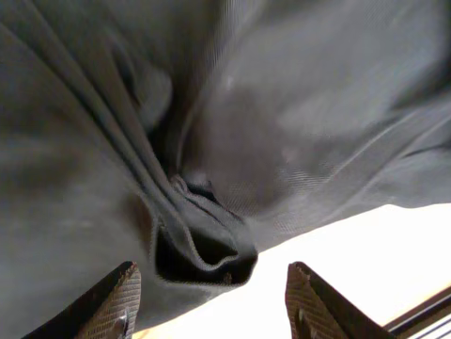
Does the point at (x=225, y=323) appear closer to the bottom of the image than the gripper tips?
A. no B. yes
B
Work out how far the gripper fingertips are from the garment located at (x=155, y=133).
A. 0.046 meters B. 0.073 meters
B
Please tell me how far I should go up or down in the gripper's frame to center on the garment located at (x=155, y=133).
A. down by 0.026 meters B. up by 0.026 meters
B
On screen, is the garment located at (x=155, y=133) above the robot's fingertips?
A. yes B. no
A
